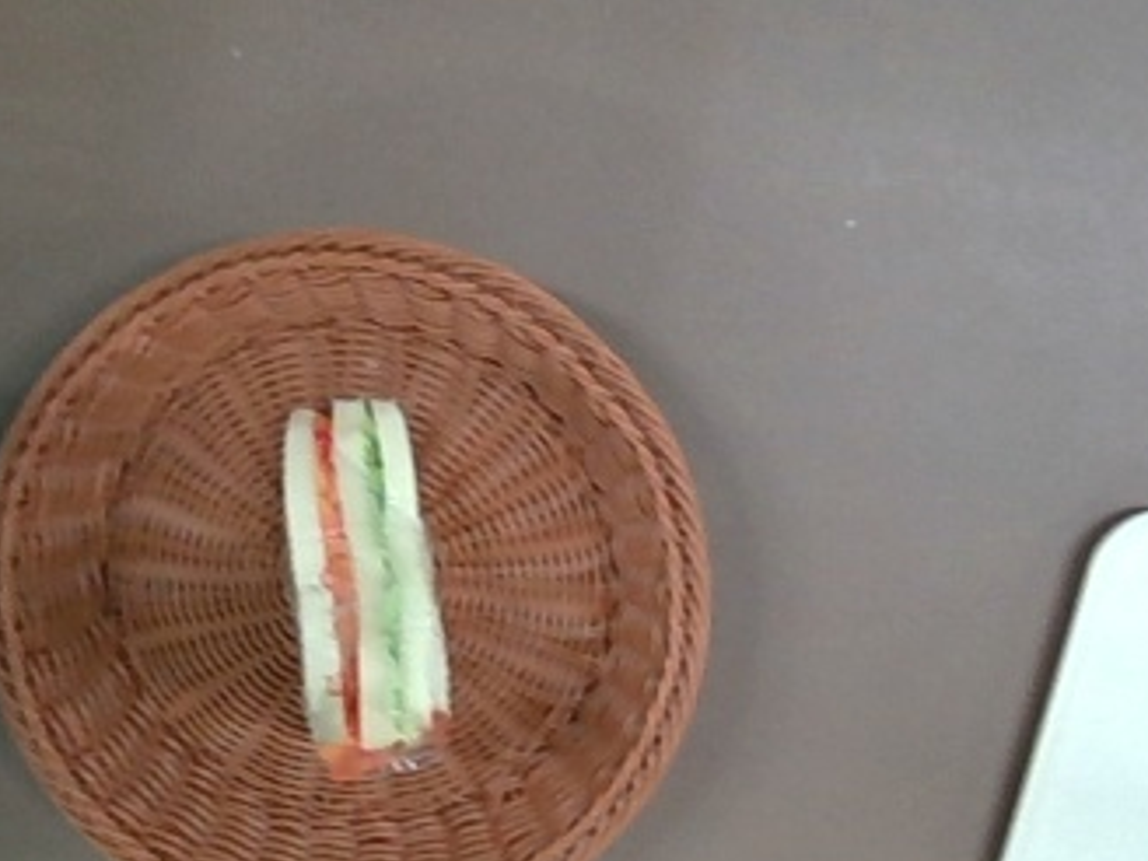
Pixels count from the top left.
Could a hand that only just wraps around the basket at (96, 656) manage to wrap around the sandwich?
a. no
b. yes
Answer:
b.
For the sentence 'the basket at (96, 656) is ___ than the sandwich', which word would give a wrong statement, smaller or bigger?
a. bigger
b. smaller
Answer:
b.
